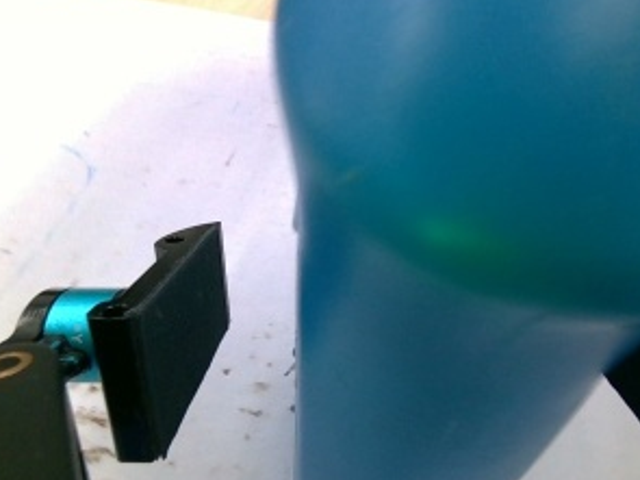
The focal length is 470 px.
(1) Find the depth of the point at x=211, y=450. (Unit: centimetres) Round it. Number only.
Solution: 17
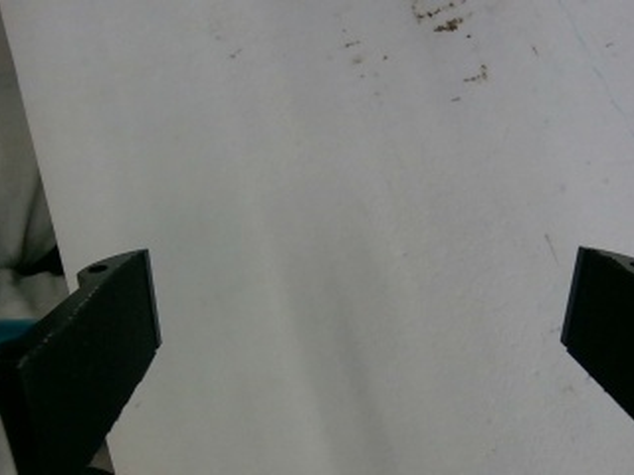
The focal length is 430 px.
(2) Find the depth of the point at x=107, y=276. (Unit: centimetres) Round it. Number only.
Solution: 8
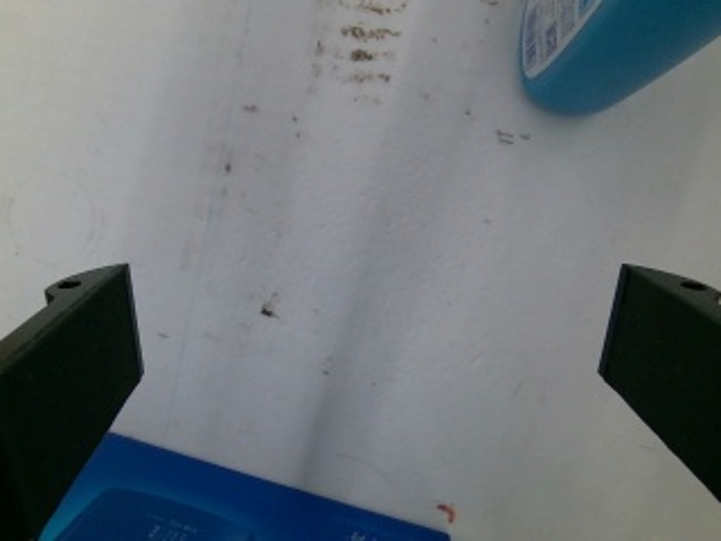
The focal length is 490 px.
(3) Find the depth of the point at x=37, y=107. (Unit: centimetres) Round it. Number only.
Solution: 25
